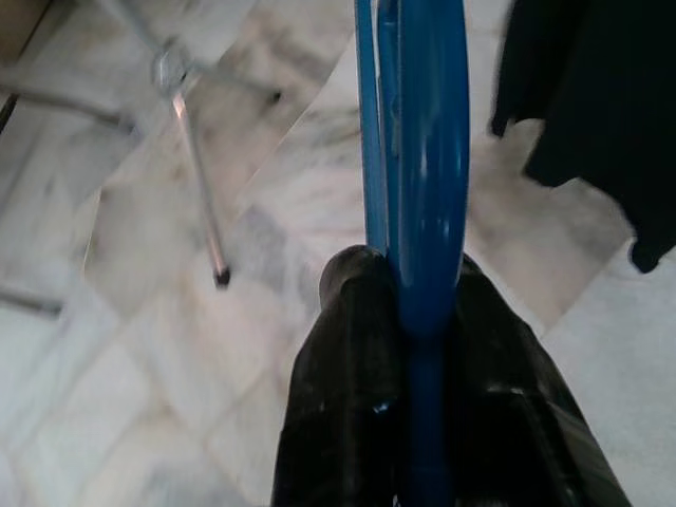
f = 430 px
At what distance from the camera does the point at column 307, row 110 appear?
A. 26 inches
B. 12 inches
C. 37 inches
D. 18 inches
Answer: C.
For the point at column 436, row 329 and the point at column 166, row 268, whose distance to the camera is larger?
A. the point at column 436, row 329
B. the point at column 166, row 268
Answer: B.
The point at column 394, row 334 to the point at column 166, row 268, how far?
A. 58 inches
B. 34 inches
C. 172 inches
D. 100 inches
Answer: B.
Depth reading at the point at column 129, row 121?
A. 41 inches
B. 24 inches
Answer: A.
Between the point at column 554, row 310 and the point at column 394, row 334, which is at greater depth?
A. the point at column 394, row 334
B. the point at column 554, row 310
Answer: B.
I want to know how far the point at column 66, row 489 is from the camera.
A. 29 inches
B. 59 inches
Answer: A.
